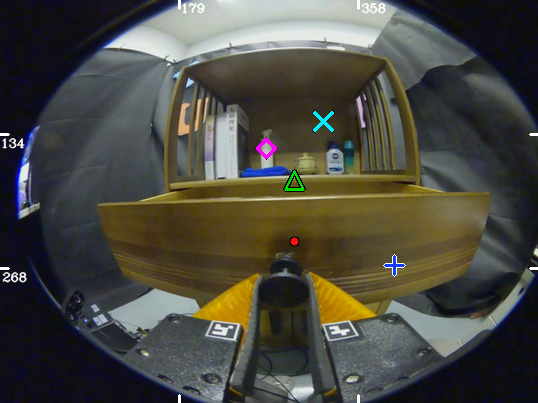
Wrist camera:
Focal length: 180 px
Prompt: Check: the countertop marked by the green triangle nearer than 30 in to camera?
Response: Yep

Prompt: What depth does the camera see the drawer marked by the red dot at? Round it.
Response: 5 in

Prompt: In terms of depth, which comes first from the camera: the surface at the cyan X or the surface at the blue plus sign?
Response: The surface at the blue plus sign

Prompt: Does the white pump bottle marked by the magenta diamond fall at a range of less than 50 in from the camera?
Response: Yep

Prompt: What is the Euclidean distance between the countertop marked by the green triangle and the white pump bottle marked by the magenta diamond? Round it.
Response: 13 in

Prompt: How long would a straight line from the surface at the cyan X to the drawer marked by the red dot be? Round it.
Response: 25 in

